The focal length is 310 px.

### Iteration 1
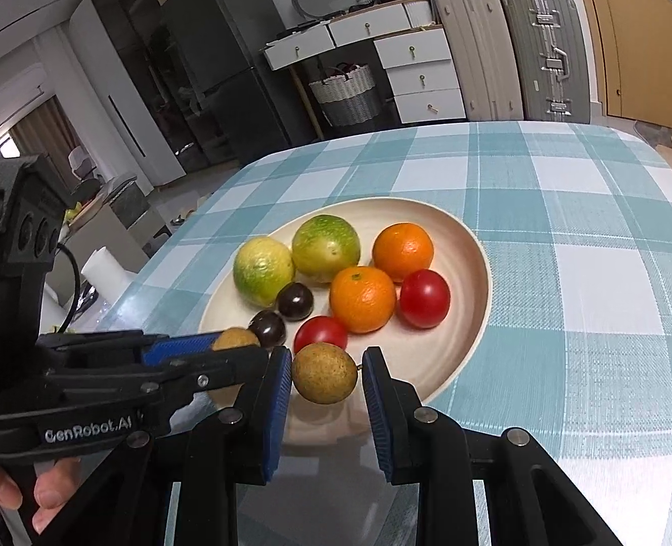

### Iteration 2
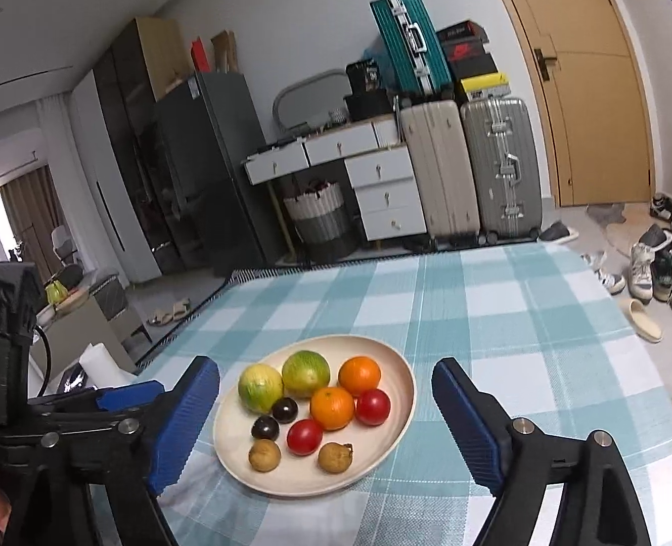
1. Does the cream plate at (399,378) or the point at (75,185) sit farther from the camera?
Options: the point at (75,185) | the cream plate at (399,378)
the point at (75,185)
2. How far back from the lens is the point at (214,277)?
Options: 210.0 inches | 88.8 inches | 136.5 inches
88.8 inches
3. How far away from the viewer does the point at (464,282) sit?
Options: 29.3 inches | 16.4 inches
16.4 inches
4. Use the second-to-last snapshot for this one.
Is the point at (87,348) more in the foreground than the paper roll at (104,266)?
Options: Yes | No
Yes
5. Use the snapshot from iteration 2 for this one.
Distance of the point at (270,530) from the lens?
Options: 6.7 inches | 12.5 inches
6.7 inches
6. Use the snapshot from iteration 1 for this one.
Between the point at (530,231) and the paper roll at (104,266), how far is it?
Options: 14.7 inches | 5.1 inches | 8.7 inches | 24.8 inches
24.8 inches
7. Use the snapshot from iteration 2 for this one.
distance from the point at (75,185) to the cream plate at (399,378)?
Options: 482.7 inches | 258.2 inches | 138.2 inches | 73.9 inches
138.2 inches
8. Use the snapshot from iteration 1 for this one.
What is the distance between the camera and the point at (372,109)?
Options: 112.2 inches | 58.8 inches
58.8 inches
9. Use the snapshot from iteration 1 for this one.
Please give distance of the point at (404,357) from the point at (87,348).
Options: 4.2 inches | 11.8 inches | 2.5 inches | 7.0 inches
7.0 inches
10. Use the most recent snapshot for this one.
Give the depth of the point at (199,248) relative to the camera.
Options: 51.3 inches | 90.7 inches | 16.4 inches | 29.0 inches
90.7 inches
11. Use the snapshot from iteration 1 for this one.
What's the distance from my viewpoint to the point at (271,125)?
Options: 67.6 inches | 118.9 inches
67.6 inches
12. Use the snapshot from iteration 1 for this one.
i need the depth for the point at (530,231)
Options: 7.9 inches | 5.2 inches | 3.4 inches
7.9 inches
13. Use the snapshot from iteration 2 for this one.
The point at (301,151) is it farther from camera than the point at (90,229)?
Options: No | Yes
No
